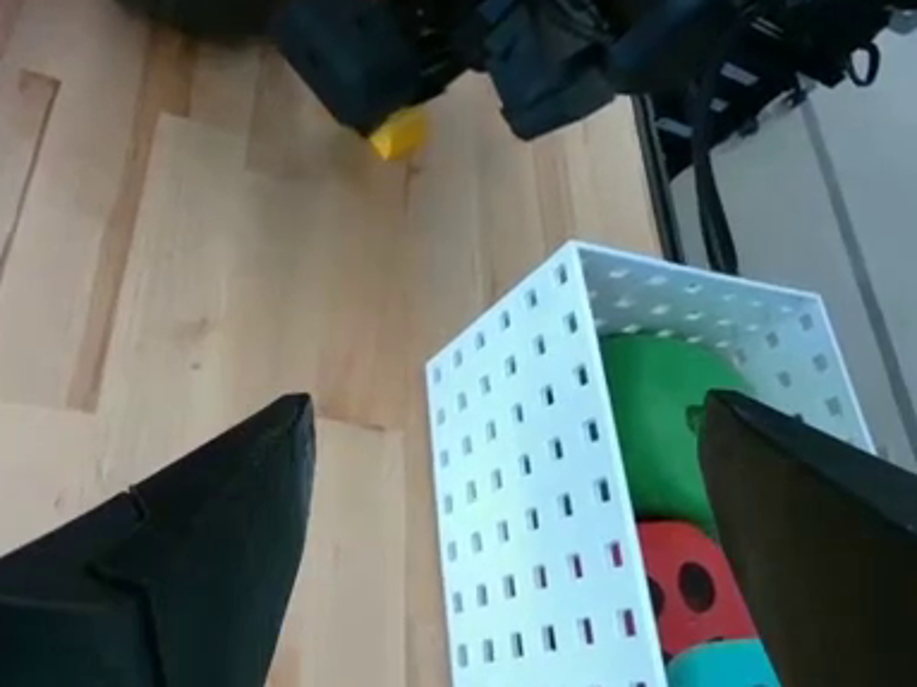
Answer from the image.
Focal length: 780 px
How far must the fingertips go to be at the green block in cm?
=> approx. 23.8 cm
